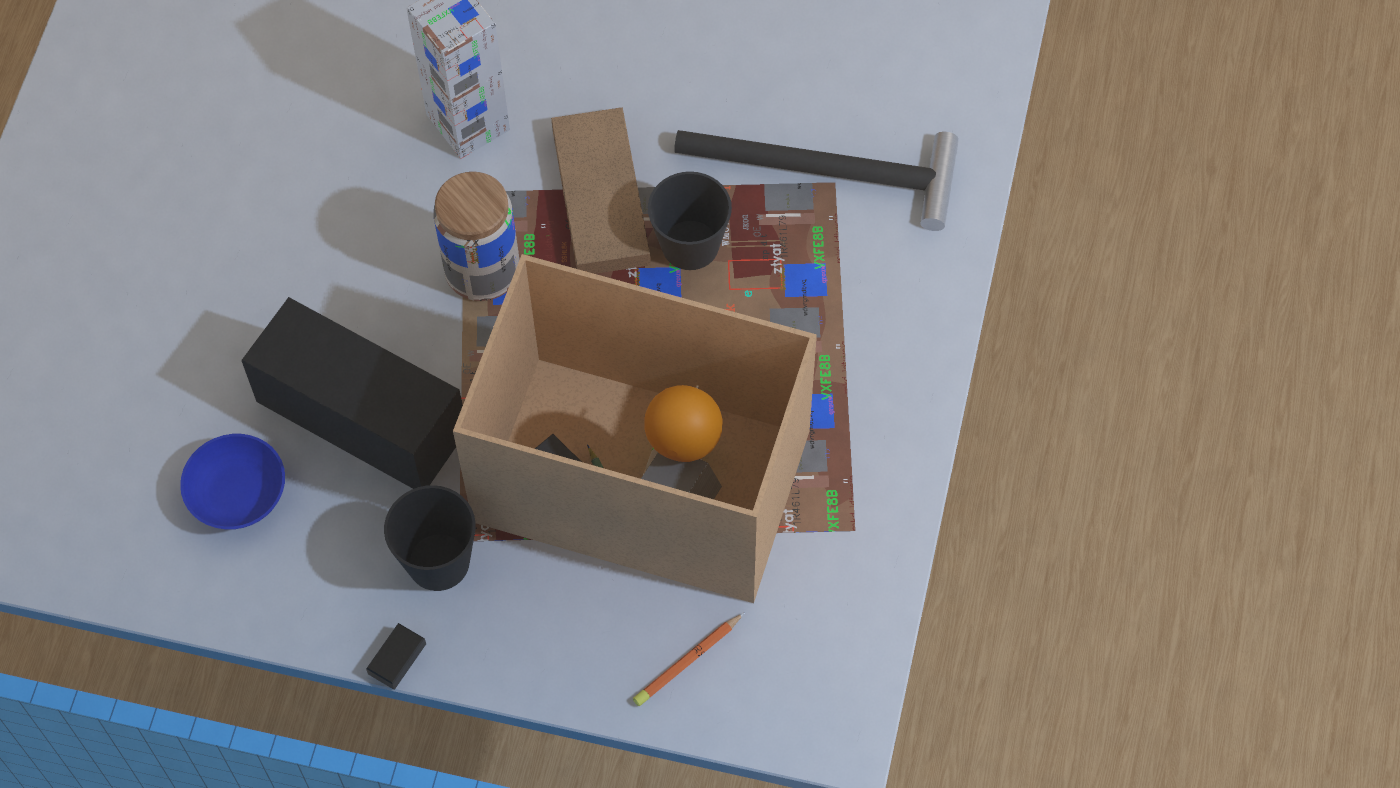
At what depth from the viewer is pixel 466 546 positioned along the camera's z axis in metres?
2.549

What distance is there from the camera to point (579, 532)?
8.504 ft

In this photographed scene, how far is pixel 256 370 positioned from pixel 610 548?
15.82 inches

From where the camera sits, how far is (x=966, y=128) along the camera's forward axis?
2861 mm

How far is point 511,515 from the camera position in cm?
260.8

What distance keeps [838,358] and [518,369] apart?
0.343 meters

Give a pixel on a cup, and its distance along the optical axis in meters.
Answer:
(431, 535), 2.648 meters

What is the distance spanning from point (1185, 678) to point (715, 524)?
1.201m

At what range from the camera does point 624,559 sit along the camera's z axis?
103.14 inches

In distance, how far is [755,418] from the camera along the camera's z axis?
2.700 m

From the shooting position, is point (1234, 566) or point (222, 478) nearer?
point (222, 478)

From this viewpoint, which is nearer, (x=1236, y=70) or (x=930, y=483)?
(x=930, y=483)

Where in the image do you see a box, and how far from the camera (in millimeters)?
(600, 191), 2797 millimeters

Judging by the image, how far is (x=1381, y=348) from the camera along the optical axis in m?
3.669

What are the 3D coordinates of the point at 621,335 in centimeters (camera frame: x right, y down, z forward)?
(-7.9, -5.9, 262.4)

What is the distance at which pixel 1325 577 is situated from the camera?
3.518m

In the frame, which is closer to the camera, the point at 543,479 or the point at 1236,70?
the point at 543,479

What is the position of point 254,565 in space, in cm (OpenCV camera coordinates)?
(-45.2, 17.4, 264.0)

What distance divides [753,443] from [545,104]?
0.473 meters
